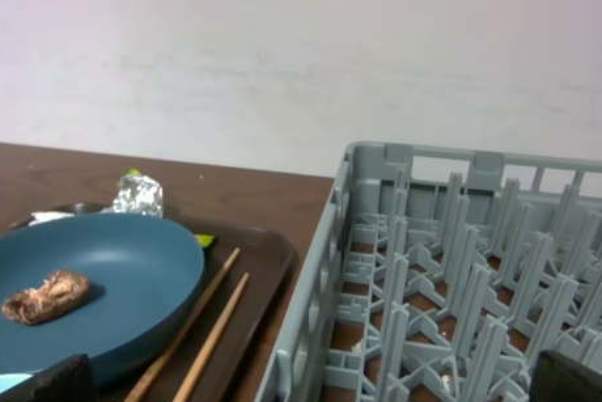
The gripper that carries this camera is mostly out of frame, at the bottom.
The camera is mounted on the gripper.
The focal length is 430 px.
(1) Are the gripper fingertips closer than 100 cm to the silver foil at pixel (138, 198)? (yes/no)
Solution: yes
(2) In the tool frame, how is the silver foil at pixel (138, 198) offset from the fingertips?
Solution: left 20.1 cm, then down 9.0 cm, then forward 37.5 cm
